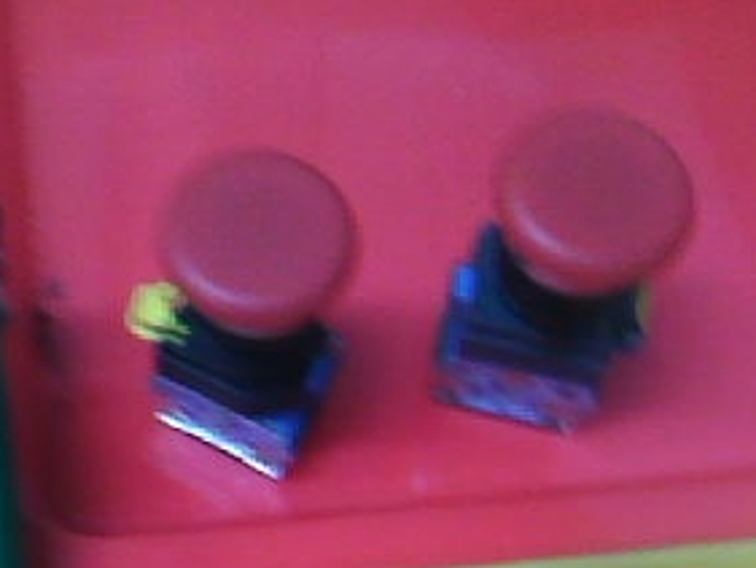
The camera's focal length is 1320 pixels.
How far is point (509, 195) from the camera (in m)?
0.255
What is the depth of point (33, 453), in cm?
30.4
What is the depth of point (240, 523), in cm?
30.8
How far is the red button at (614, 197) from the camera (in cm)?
25.2
